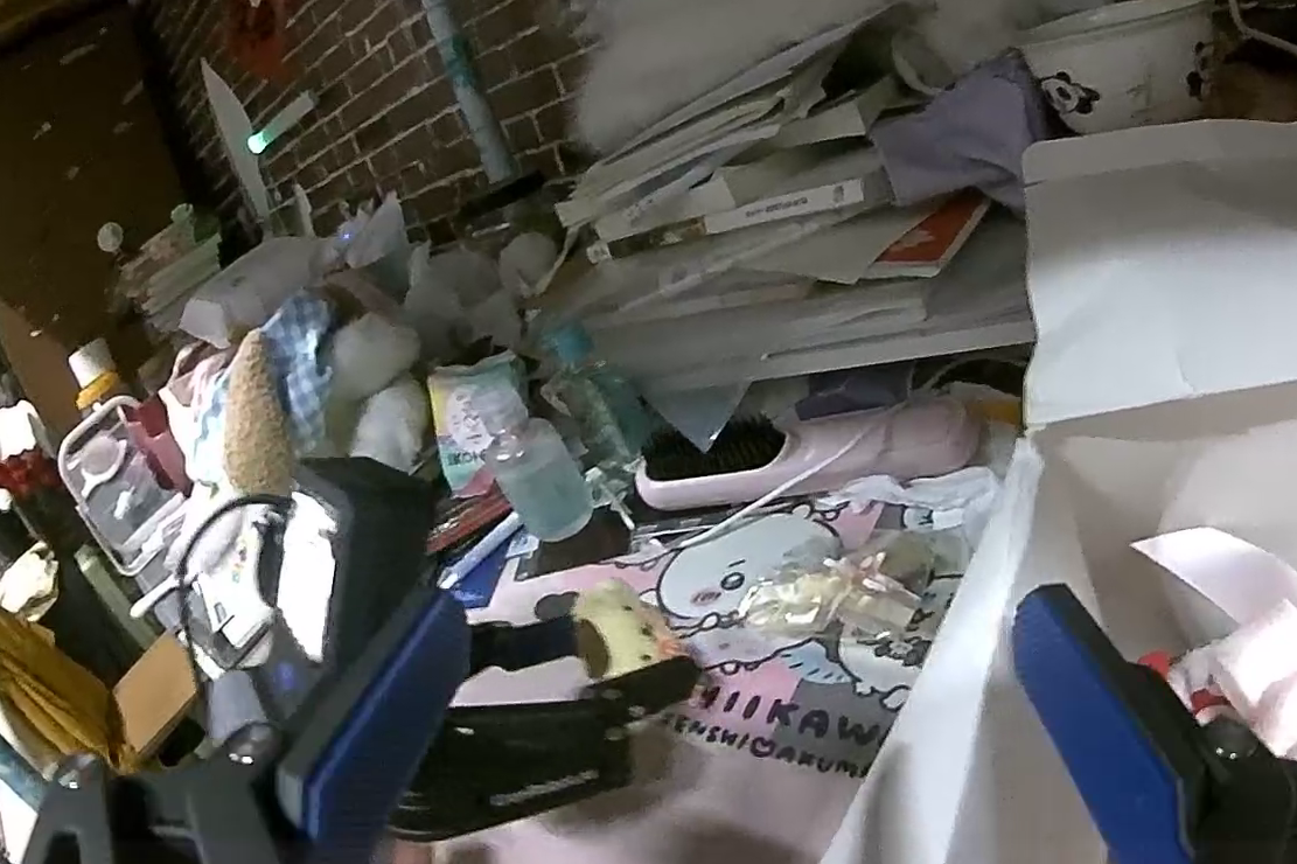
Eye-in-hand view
Tell me the width of the bottle at (527, 454) in the real world. Use cm.
My estimate is 4.8 cm.
What's the z-distance of the bottle at (527, 454) from the camera? Use cm.
41.2 cm.
please estimate depth for the white box at (1267, 360)
Use cm.
Around 14.2 cm.
